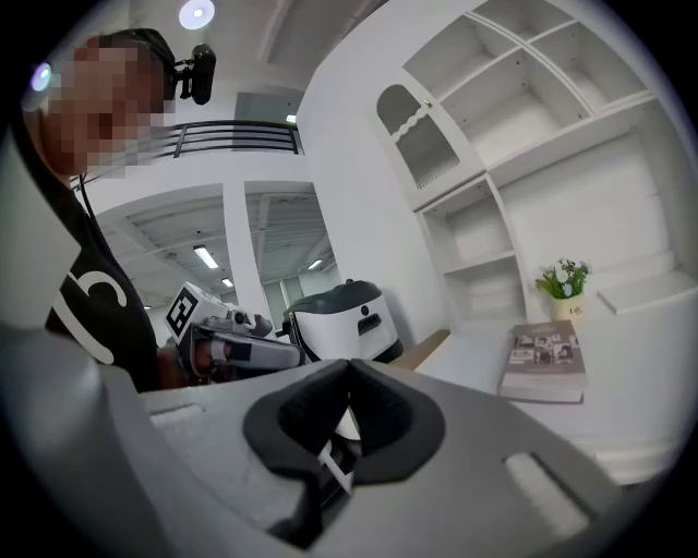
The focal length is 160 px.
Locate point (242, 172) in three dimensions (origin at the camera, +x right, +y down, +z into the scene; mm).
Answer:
(-1117, -1100, 1369)

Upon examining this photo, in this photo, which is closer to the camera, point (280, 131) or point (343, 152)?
point (343, 152)

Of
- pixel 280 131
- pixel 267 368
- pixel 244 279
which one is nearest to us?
pixel 267 368

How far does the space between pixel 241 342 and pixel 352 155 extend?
4.958 feet

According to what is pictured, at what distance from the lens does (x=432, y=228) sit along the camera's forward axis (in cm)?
60.6

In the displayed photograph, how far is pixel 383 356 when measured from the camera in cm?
85.6

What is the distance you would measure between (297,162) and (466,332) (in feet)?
7.594

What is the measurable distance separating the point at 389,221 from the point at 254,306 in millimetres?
1210

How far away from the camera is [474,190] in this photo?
45.1 cm

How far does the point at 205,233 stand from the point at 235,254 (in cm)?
177.8

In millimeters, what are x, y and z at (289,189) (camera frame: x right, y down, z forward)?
(-722, -1069, 1775)

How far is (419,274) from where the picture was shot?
0.941 m

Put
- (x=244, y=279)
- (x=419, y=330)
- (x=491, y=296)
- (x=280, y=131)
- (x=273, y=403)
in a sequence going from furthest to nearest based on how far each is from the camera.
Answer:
1. (x=280, y=131)
2. (x=244, y=279)
3. (x=419, y=330)
4. (x=491, y=296)
5. (x=273, y=403)

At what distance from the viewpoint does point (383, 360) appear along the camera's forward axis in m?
0.850

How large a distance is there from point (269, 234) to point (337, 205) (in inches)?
89.44

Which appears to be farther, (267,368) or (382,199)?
(382,199)

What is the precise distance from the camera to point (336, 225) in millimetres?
1595

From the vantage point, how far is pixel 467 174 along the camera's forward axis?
1.325ft

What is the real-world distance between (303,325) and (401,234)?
2.605 ft

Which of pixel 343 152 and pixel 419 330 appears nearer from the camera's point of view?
pixel 419 330

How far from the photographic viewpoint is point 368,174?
1.107m

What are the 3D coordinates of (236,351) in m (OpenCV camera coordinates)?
(-0.116, 0.076, 0.141)

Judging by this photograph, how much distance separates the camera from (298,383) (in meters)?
0.071
